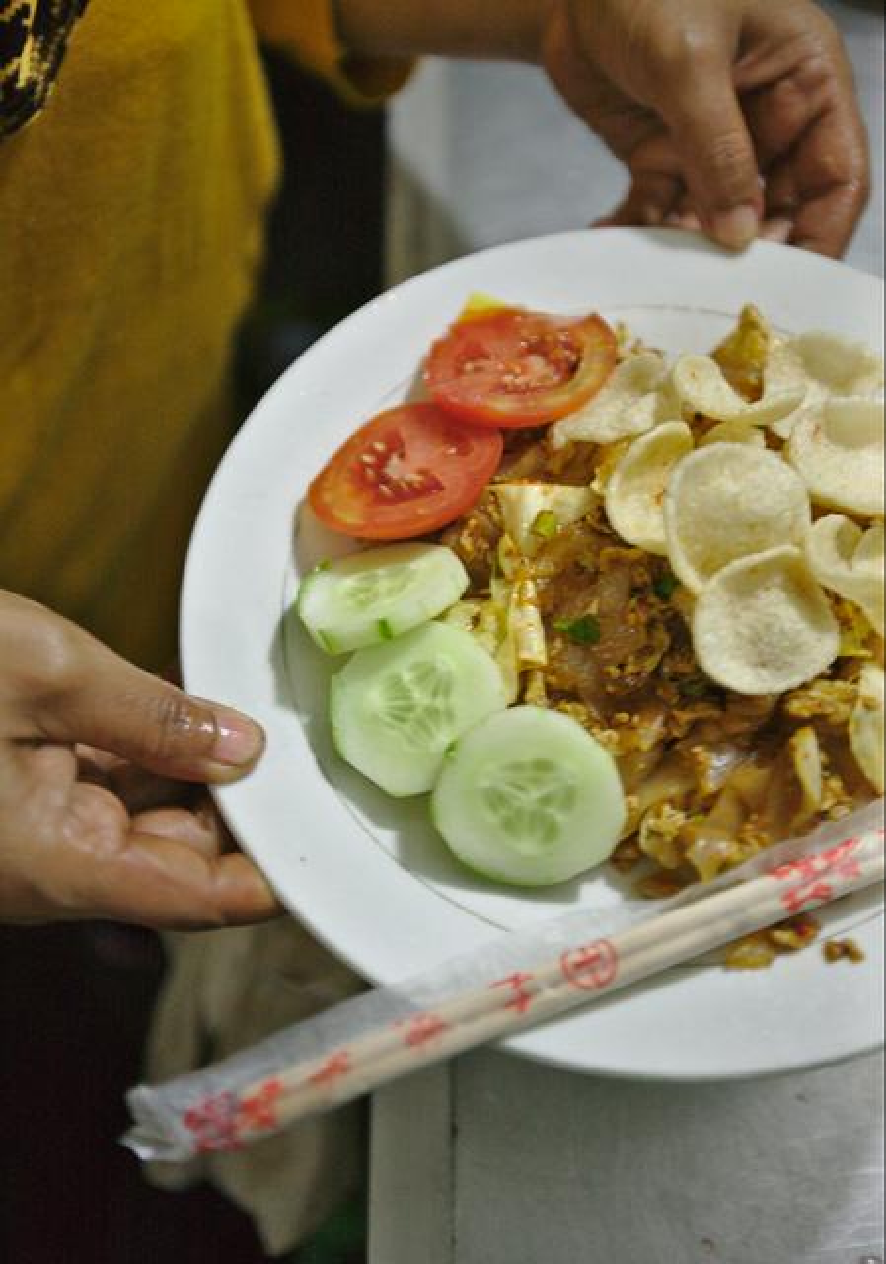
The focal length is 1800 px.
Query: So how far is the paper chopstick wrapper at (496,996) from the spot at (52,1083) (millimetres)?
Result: 300 millimeters
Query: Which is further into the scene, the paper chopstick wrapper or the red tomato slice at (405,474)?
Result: the red tomato slice
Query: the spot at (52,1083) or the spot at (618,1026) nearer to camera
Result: the spot at (618,1026)
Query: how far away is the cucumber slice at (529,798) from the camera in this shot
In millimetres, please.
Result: 458 millimeters
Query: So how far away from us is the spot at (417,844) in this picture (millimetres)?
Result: 477 millimeters
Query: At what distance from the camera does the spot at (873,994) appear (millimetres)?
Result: 439 millimeters
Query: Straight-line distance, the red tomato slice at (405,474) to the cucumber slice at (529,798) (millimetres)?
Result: 113 millimeters
